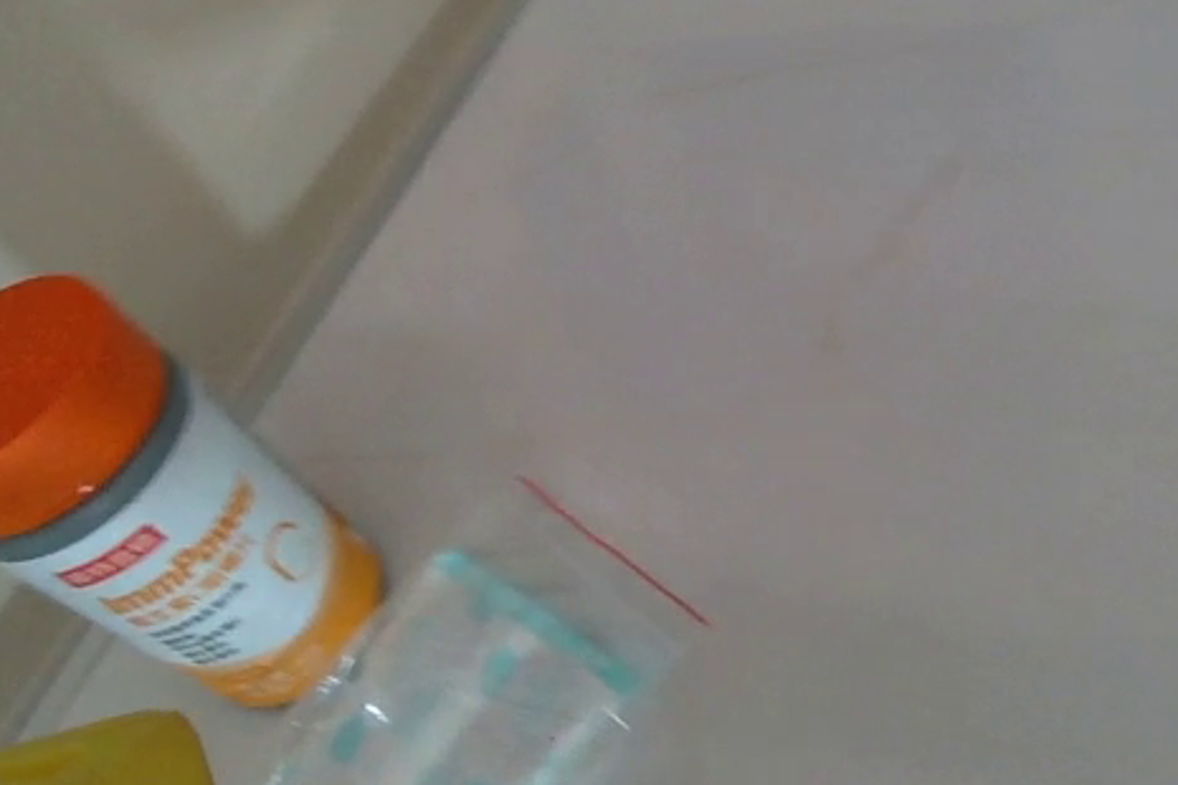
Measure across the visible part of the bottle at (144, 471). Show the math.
True size: about 4.9 cm
Edge pixels: (59, 600), (201, 387)
Apparent size = sqrt((201 - 59)^2 + (600 - 387)^2) = 256 px
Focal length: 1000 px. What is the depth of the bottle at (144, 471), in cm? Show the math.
Distance from the camera = focal length * true size / apparent size = 1000 * 4.9 / 256 = 19.1 cm
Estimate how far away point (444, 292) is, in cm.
33.6
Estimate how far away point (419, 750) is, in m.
0.222
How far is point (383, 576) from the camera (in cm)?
26.0
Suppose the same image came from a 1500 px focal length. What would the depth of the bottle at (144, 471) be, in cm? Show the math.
Distance from the camera = focal length * true size / apparent size = 1500 * 4.9 / 256 = 28.7 cm
